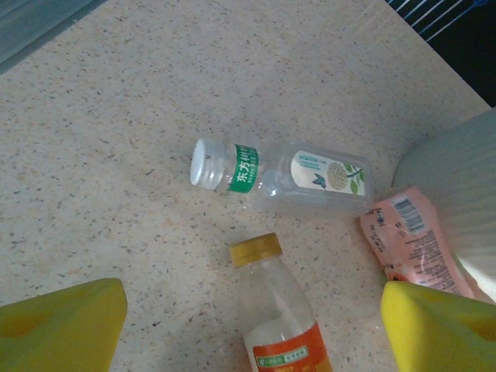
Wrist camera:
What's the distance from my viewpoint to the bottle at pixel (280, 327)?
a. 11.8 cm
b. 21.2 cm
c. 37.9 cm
b.
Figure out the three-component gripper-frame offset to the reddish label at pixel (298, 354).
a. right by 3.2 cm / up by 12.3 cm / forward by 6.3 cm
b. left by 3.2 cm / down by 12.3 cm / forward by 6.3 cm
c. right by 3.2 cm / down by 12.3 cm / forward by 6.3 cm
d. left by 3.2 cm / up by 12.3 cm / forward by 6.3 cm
c.
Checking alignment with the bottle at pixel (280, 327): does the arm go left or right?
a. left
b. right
b.
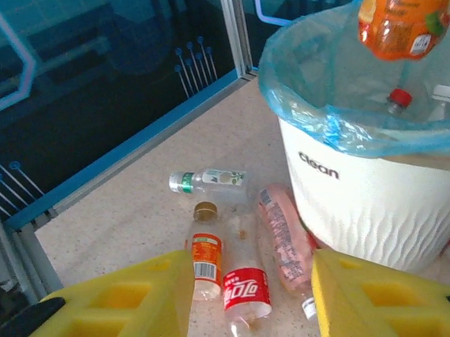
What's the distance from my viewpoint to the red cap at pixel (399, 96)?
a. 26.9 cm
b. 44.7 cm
b.
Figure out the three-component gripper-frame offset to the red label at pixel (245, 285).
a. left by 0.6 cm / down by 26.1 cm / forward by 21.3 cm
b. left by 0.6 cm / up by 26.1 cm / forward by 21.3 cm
a.
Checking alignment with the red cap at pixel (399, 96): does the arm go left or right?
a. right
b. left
a.
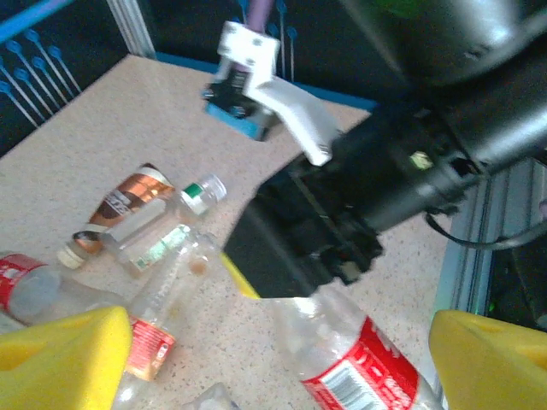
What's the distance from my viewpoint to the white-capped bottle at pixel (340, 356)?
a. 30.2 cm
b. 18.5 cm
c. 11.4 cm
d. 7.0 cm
b.
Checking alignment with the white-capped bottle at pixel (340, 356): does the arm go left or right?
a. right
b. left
a.
